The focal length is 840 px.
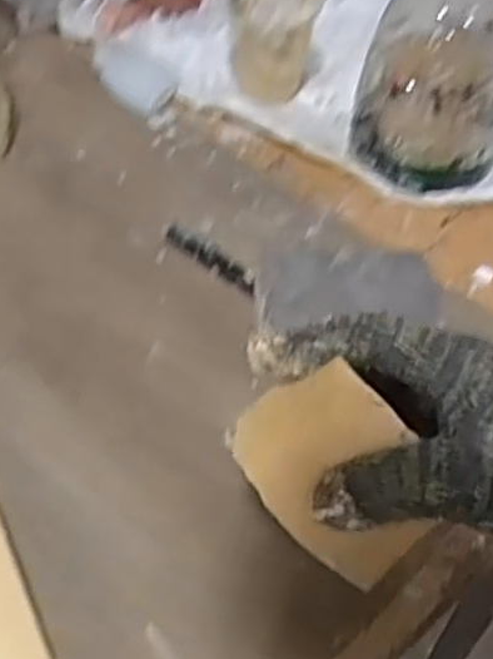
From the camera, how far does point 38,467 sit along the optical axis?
1.379 feet

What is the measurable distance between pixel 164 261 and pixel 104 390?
10.9cm

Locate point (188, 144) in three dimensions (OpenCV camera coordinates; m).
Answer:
(-0.043, -0.128, 0.603)

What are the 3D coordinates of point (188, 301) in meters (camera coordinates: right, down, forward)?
(-0.036, -0.015, 0.509)

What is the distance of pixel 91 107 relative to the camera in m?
0.632

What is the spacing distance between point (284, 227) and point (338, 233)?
0.117 feet

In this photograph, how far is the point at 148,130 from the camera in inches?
24.27

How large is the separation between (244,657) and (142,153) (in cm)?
36.3

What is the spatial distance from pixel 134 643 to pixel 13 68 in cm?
48.7

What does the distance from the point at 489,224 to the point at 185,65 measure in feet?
0.857

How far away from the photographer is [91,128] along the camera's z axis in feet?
2.012

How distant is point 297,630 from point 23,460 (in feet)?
0.536

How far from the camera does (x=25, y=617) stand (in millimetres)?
357

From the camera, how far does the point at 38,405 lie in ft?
1.473

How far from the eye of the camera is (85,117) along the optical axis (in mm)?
626

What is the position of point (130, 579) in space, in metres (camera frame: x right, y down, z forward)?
(-0.055, 0.118, 0.382)

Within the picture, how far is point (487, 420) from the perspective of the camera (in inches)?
12.16

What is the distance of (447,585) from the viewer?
39.2 cm
